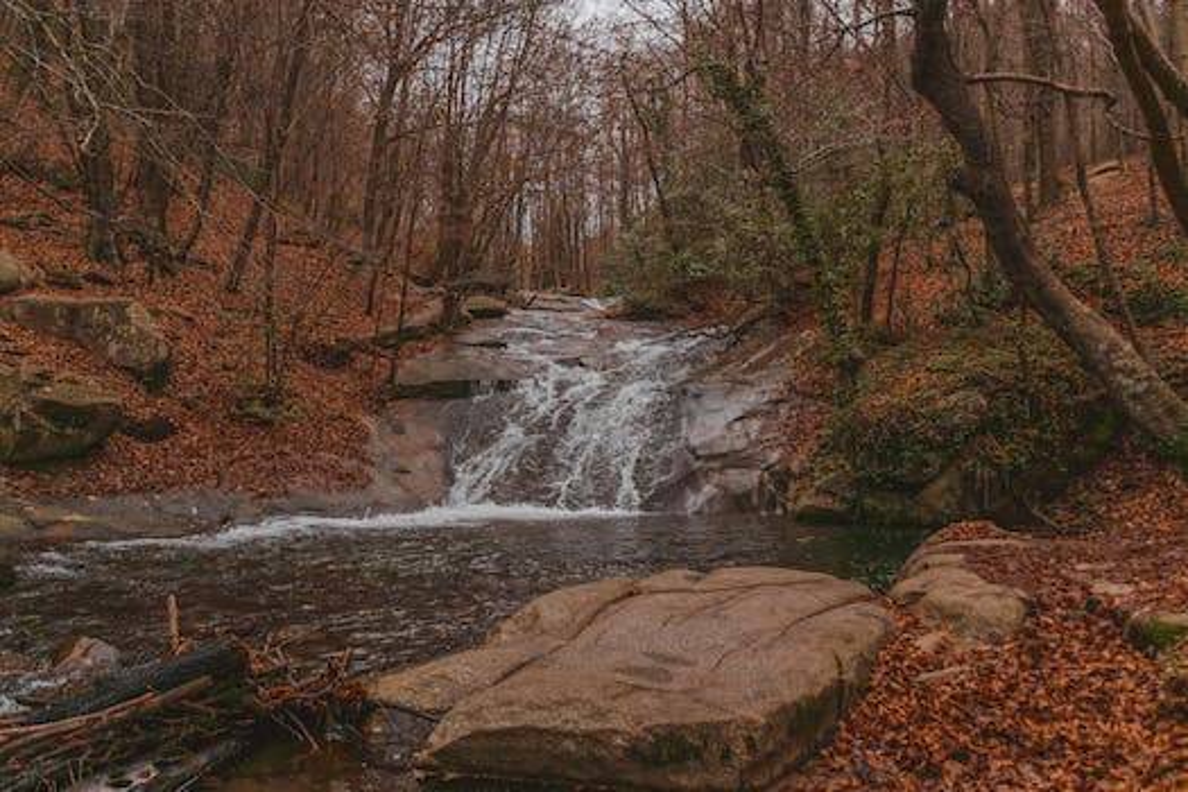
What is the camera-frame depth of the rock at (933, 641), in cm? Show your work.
Opposite edges: (918, 650), (947, 632)
Actual size parallel to the image plane ≈ 25.6 cm
Size in the image = sqrt((947 - 918)^2 + (650 - 632)^2) = 34 px
Focal length ≈ 900 px
Depth = focal length * actual size / size in the image = 900 * 25.6 / 34 = 677.6 cm
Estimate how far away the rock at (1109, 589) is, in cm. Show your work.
Opposite edges: (1089, 586), (1134, 591)
Actual size parallel to the image plane ≈ 35.0 cm
Size in the image = sqrt((1134 - 1089)^2 + (591 - 586)^2) = 45 px
Depth = focal length * actual size / size in the image = 900 * 35.0 / 45 = 700.0 cm
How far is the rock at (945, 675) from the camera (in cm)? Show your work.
Opposite edges: (915, 681), (970, 668)
Actual size parallel to the image plane ≈ 39.5 cm
Size in the image = sqrt((970 - 915)^2 + (681 - 668)^2) = 57 px
Depth = focal length * actual size / size in the image = 900 * 39.5 / 57 = 623.7 cm
